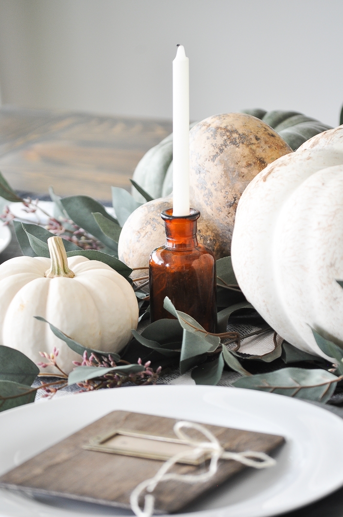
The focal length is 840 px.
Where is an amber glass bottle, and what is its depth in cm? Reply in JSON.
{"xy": [183, 272], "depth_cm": 71.4}
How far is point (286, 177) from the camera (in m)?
0.70
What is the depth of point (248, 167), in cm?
82.2
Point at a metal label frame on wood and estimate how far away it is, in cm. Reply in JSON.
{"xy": [142, 453], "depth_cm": 50.1}
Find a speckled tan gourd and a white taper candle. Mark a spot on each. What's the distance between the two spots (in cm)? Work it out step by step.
Speckled tan gourd: at (227, 170), depth ≈ 82.5 cm
White taper candle: at (180, 133), depth ≈ 69.1 cm
Offset across the image ≈ 5.0 cm
Depth offset = 82.5 - 69.1 = 13.4 cm
Total distance = √(offset across the image² + depth offset²) = √(5.0² + 13.4²) = 14.3 cm
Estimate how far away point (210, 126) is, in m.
0.85
